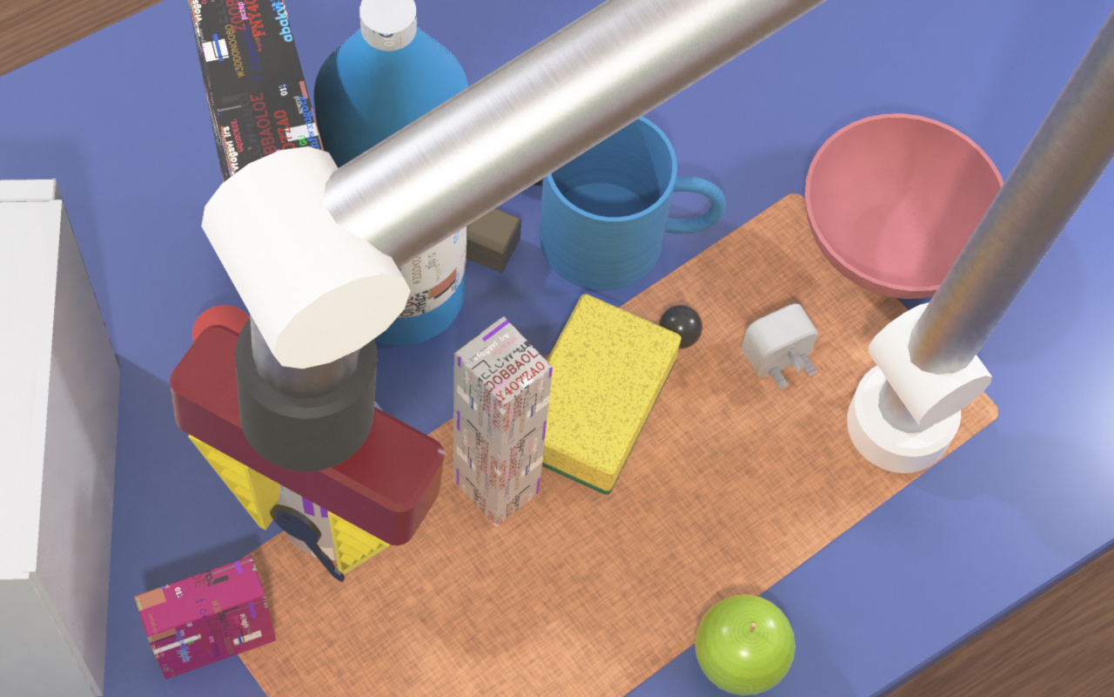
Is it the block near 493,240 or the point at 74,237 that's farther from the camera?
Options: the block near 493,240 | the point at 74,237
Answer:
the block near 493,240
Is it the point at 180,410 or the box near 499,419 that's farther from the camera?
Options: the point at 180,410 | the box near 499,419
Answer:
the box near 499,419
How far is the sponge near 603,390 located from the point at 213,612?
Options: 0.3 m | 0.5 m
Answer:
0.3 m
